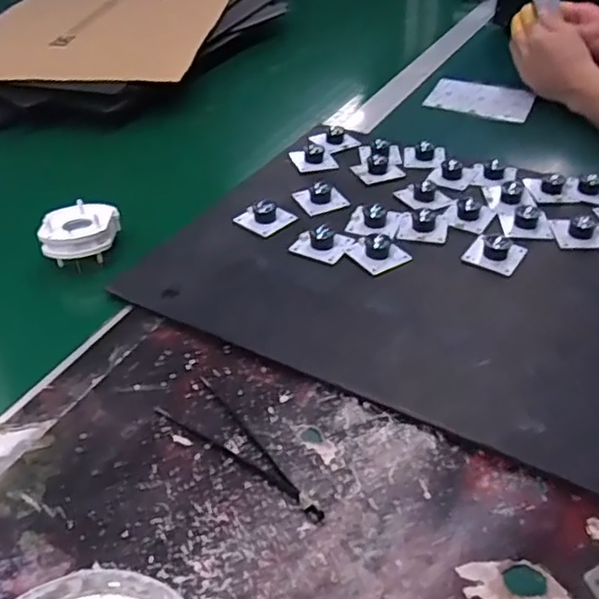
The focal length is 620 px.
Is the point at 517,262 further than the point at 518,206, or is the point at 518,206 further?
the point at 518,206

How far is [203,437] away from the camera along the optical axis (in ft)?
1.303

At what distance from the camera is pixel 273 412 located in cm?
41.1

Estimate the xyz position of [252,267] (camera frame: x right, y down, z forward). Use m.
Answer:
(-0.039, -0.027, 0.520)

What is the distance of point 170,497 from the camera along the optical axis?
1.198ft

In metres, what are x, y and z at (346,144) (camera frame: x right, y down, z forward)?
(0.052, -0.172, 0.693)

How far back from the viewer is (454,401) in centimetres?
40.5

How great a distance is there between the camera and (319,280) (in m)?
0.507

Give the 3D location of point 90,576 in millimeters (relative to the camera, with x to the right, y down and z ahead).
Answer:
(-107, 142, 320)

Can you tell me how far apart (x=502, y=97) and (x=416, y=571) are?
64.3 cm

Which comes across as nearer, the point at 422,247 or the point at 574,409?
the point at 574,409

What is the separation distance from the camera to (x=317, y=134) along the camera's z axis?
0.706 meters

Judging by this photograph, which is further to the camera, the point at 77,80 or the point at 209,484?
the point at 77,80

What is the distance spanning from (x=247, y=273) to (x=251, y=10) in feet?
2.245

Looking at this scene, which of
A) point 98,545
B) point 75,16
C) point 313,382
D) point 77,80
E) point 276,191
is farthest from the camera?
point 75,16

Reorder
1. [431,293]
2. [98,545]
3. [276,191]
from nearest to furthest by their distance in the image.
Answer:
[98,545], [431,293], [276,191]

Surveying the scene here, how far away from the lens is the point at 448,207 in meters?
0.583

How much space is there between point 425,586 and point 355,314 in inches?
8.03

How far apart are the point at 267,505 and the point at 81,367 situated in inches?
7.04

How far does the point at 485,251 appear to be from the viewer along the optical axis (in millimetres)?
528

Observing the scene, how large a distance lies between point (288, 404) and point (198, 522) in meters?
0.098

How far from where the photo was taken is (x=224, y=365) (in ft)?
1.460

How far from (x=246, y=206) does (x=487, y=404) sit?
12.03 inches
